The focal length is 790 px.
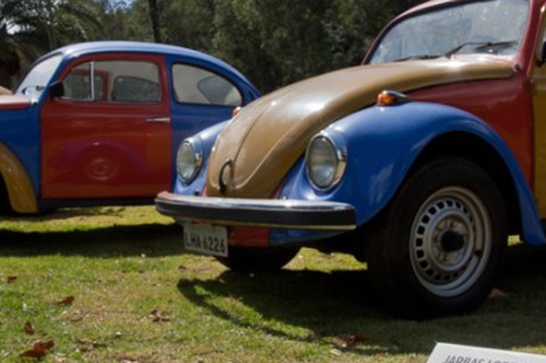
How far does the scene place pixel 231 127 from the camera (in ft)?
15.6

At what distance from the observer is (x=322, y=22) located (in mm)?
38854

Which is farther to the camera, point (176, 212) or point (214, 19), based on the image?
point (214, 19)

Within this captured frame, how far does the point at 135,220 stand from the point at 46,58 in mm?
2310

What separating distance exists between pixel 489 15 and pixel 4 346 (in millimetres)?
3548

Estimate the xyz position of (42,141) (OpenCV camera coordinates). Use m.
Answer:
(-2.07, -0.36, 7.09)

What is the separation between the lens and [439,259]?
13.6 ft

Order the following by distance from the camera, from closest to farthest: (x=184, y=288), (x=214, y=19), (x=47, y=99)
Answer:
1. (x=184, y=288)
2. (x=47, y=99)
3. (x=214, y=19)

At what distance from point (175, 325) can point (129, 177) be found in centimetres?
351

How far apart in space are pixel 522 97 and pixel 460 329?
1.59 meters

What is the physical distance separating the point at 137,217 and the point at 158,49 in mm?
2517

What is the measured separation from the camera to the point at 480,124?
423 centimetres

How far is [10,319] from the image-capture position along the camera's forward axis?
416 cm

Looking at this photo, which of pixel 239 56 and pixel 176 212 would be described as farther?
pixel 239 56

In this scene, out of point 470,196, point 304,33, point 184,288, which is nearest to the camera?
point 470,196

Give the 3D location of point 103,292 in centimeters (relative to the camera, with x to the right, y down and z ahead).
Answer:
(-106, 69, 494)

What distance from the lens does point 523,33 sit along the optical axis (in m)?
4.87

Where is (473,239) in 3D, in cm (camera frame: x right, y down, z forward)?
(108, 31, 428)

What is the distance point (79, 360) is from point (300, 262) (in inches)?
112

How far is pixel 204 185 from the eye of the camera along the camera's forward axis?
4591mm

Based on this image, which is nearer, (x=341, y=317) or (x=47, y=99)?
(x=341, y=317)

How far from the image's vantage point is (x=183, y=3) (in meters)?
51.7

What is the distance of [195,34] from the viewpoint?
50609mm
